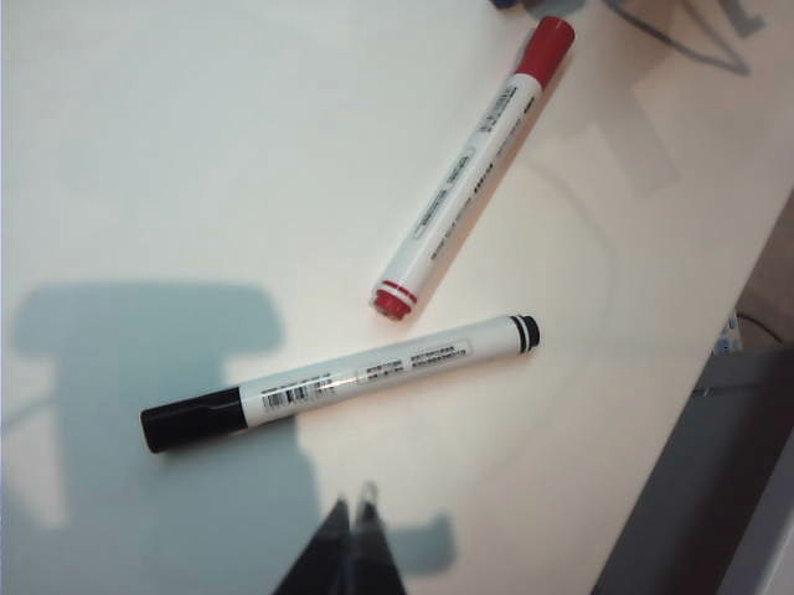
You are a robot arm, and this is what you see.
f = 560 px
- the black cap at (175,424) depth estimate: 184 millimetres
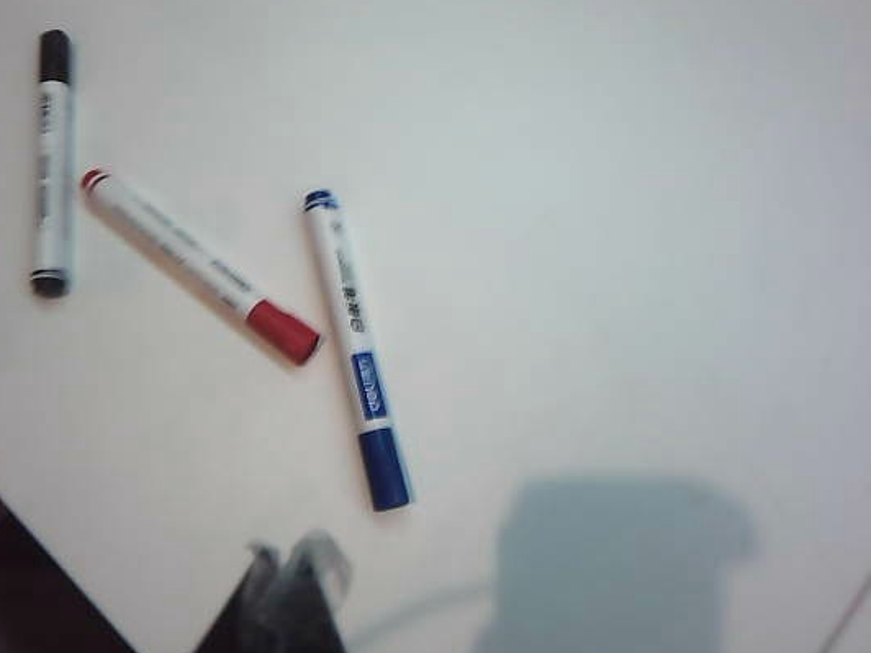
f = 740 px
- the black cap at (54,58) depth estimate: 391 millimetres
